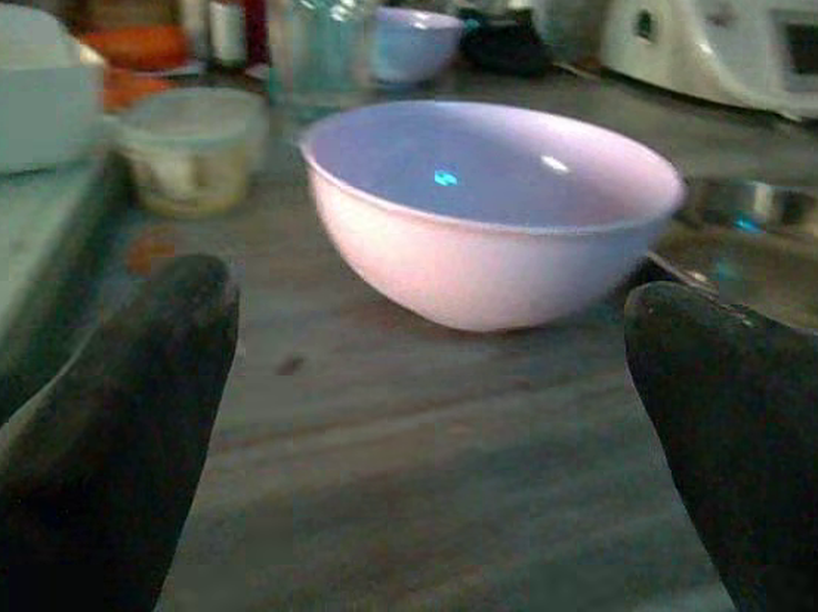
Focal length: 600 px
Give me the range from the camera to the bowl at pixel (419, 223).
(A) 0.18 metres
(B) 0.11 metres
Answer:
A
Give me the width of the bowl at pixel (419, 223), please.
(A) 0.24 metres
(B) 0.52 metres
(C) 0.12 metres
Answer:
C
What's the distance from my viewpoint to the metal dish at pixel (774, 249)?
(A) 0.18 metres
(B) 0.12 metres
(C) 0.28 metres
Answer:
C
